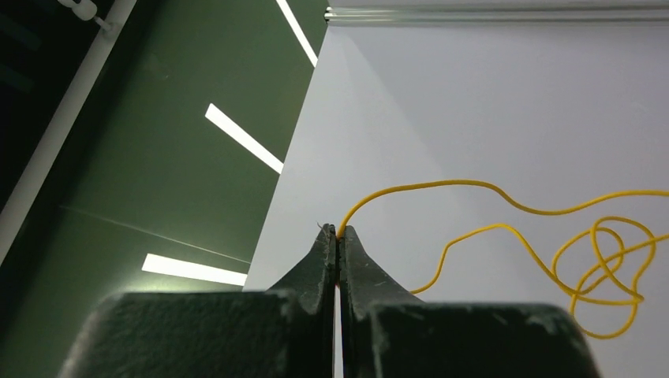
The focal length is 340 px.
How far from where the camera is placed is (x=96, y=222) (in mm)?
1136

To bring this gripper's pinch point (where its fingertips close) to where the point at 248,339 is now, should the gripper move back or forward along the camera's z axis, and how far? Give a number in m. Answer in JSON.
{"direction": "back", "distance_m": 0.117}

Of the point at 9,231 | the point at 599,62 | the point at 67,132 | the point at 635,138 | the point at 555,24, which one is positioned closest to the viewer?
the point at 635,138

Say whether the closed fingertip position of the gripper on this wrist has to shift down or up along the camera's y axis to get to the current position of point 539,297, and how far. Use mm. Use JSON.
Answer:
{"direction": "down", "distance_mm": 163}

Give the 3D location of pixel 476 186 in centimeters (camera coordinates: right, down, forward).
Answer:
(26.2, -0.5, 65.3)

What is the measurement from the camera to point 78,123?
1.263 metres

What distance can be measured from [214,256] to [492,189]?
74.5 centimetres

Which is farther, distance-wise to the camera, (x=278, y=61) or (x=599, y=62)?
(x=278, y=61)

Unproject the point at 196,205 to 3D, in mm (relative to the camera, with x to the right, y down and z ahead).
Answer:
(-441, 50, 1045)

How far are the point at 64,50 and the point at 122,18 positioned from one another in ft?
0.821

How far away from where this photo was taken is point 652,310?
517mm

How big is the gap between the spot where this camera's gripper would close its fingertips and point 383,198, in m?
0.559

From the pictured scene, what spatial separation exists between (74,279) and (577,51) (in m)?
1.500

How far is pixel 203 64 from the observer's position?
1253 millimetres

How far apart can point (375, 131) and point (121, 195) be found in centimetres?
92.0

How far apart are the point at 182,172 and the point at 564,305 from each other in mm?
1068

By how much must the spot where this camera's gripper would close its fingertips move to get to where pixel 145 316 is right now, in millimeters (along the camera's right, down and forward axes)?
(-19, -7, -116)

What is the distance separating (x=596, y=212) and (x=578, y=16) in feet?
1.310

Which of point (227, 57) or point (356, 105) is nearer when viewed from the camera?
point (356, 105)

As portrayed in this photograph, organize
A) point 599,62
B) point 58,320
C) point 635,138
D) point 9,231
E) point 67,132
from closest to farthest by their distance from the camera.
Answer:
1. point 635,138
2. point 599,62
3. point 58,320
4. point 9,231
5. point 67,132

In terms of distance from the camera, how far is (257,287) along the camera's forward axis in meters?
0.719

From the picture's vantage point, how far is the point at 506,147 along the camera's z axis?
2.156 feet

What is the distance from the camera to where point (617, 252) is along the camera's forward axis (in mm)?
552

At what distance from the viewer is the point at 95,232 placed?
112.2 centimetres

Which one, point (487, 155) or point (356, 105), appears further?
point (356, 105)

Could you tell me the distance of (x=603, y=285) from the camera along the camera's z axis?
544mm

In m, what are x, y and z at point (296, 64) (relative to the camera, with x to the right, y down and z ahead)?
(-0.145, -0.411, 1.125)
